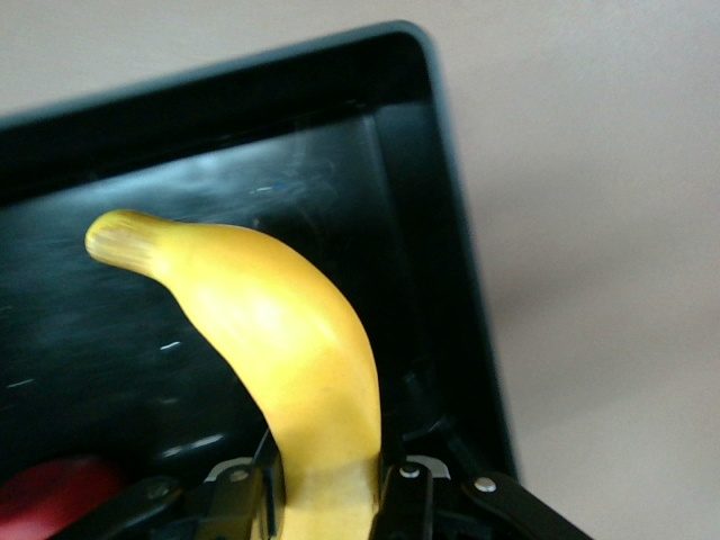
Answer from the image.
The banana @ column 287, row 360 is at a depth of 120 mm.
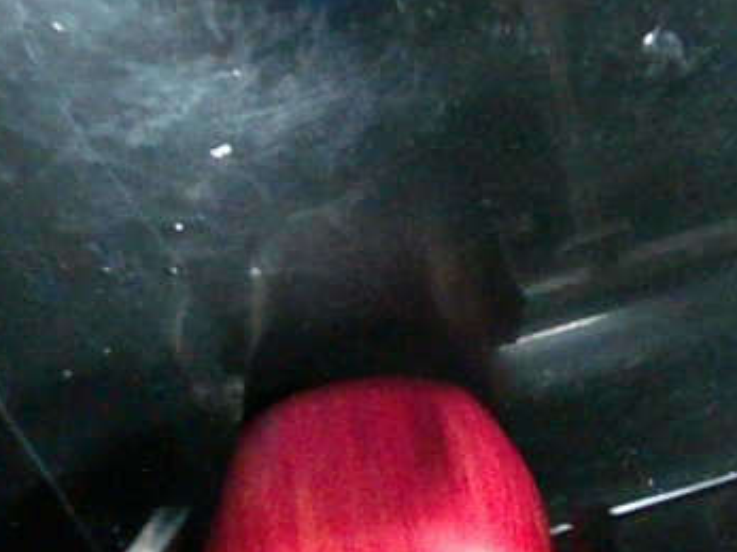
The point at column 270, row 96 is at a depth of 153 mm.
